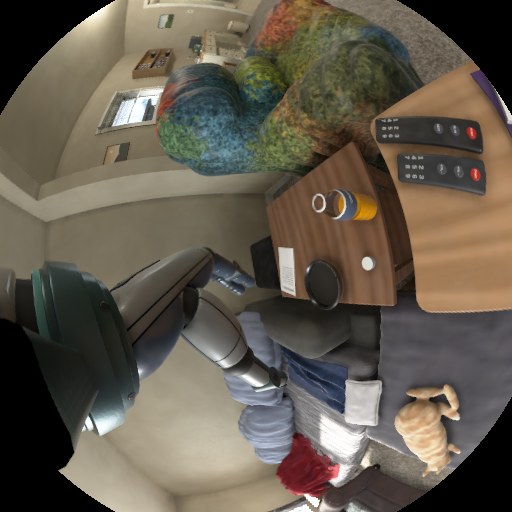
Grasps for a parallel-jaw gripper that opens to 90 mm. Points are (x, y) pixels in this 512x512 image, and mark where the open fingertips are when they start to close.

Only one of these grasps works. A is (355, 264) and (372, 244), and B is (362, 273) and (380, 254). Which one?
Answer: B

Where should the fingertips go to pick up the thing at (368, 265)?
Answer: [[366, 252], [373, 273]]

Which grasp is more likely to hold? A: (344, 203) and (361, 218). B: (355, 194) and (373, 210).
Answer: A

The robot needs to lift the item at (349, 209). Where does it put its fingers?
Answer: [[347, 185], [349, 224]]

